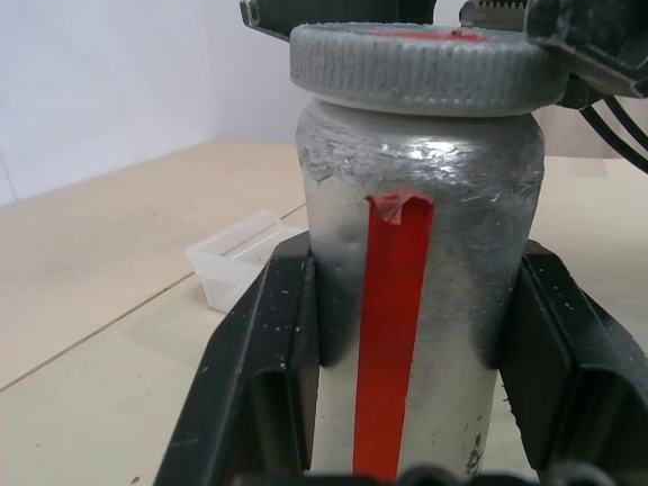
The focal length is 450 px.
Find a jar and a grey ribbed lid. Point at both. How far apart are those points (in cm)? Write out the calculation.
Jar: at (450, 227), depth ≈ 6.4 cm
Grey ribbed lid: at (426, 59), depth ≈ 5.7 cm
Gap in the image plane ≈ 2.2 cm
Depth gap = 6.4 − 5.7 = 0.7 cm
Distance = √(gap in the image plane² + depth gap²) = √(2.2² + 0.7²) = 2.3 cm
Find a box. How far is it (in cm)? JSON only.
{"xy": [233, 261], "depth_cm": 28.2}
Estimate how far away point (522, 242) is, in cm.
7.3
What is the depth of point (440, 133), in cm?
6.2
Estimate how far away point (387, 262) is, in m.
0.066
